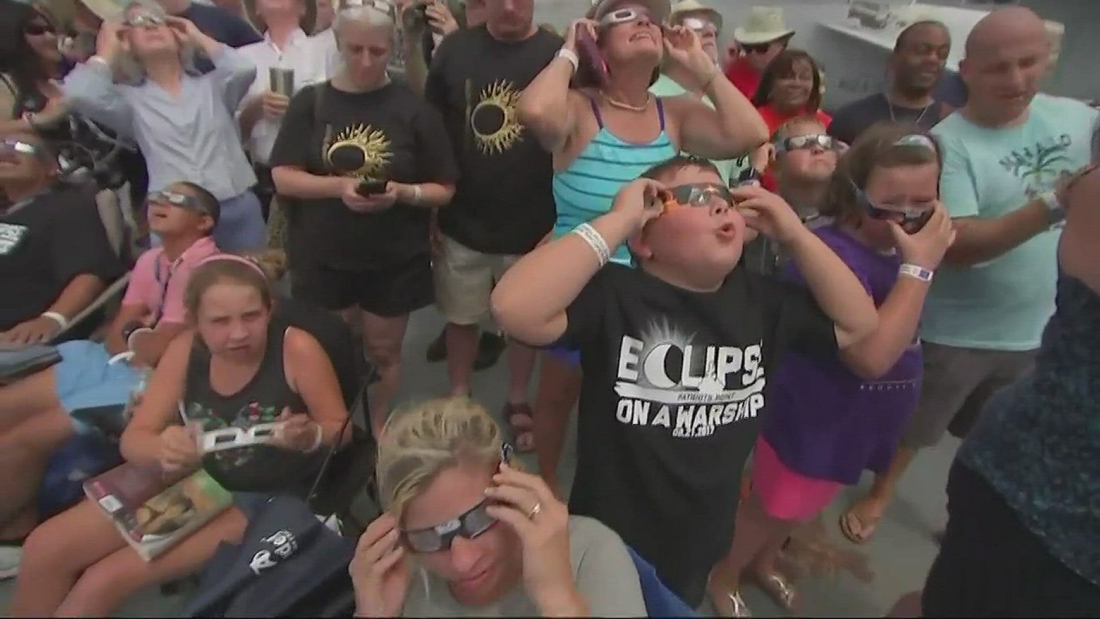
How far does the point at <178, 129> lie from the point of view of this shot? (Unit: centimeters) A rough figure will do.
306 cm
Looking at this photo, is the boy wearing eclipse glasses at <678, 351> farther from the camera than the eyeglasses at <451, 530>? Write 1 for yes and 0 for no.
1
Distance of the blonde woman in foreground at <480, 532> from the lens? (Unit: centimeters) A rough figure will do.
151 cm
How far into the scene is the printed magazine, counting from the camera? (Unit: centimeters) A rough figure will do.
215 cm
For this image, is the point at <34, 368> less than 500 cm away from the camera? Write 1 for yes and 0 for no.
1
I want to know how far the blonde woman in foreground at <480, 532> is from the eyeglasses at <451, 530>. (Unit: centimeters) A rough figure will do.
4 cm
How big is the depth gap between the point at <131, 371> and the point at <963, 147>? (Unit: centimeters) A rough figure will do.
39 cm
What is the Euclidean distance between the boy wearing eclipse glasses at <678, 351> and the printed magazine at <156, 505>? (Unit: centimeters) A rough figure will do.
111 cm
